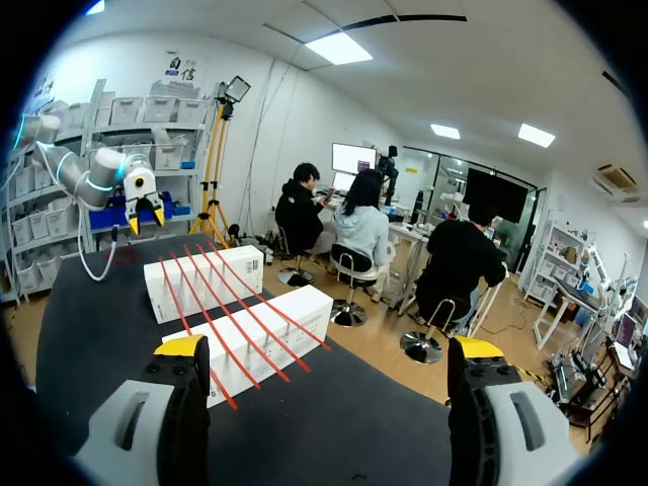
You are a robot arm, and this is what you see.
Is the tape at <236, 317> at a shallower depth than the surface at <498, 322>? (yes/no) yes
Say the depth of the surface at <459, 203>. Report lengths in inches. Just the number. 97.7
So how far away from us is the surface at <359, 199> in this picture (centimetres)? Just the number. 131.8
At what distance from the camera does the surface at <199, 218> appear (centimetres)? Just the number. 168.4
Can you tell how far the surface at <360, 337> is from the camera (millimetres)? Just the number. 1521
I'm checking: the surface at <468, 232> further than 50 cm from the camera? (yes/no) yes
